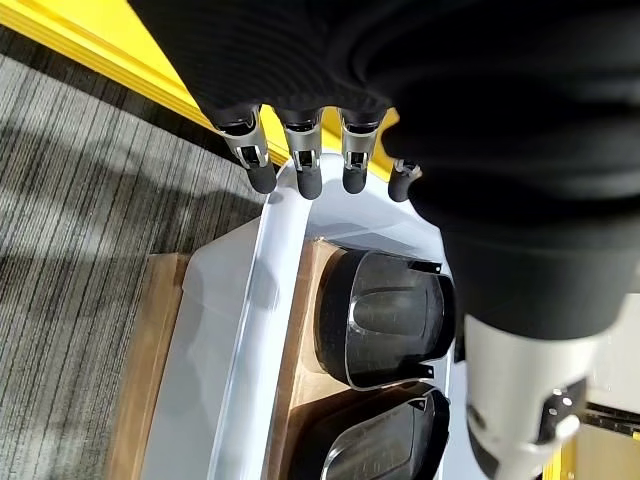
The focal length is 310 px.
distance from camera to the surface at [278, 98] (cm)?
It's roughly 8.2cm from the lens.
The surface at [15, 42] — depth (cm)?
44.2cm or so.
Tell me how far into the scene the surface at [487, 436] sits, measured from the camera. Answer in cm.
8.3cm or so.
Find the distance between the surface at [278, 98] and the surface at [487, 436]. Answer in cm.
Looks like 10.5cm.
